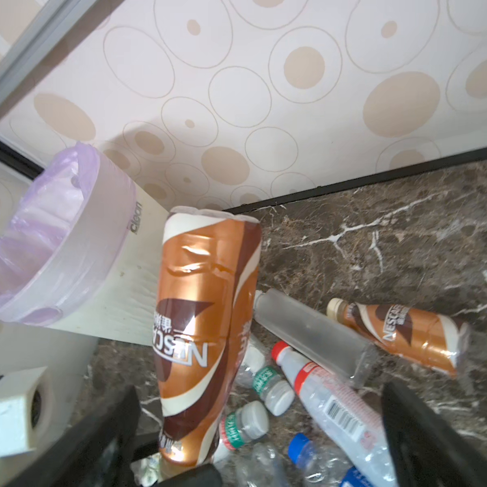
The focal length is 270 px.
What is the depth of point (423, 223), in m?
0.41
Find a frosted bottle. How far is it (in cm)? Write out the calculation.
Pixel: (309, 333)
Edges: (302, 352), (326, 316)
Span in pixels = sqrt((326 - 302)^2 + (352 - 316)^2) = 43 px
Actual span ≈ 5.6 cm
Distance = focal length * actual span / span in pixels = 270 * 5.6 / 43 = 35.2 cm
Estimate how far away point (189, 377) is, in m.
0.14
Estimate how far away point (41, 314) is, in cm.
34.3
